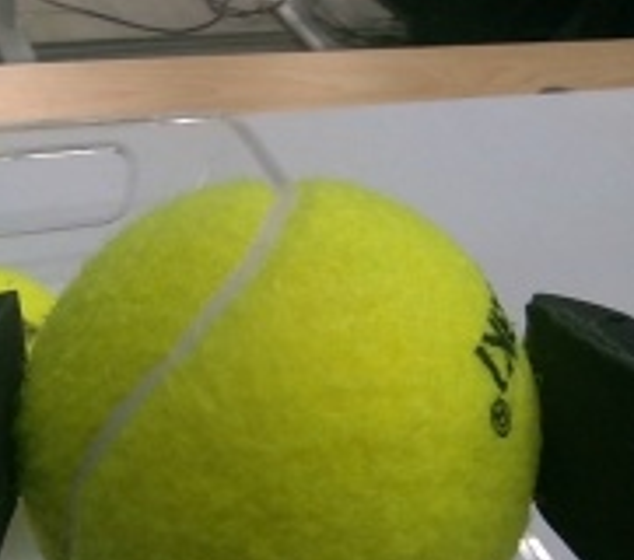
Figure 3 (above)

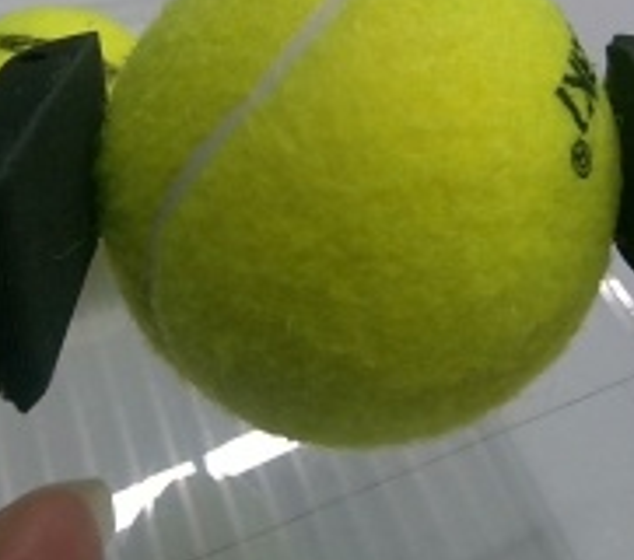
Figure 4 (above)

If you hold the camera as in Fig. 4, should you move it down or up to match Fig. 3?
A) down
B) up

B

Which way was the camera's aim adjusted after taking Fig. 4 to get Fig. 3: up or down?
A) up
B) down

A

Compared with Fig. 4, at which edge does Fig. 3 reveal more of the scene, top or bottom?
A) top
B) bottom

A

